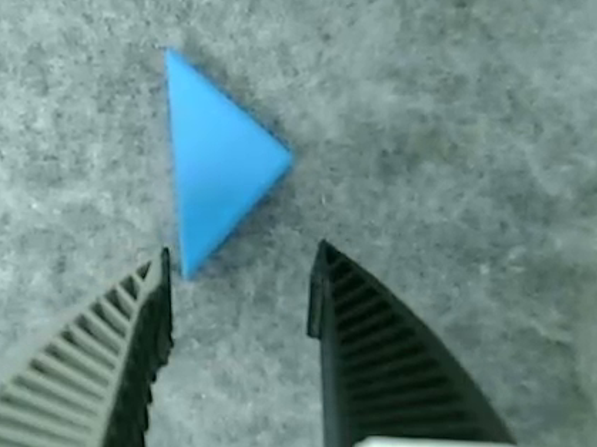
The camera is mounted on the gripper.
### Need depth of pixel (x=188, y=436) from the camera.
around 5.5 in

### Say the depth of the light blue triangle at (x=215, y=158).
around 4.9 in

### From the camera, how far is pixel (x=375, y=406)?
around 3.6 in

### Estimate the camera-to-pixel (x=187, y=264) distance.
around 5.0 in

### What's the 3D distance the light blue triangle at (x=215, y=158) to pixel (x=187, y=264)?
around 0.9 in

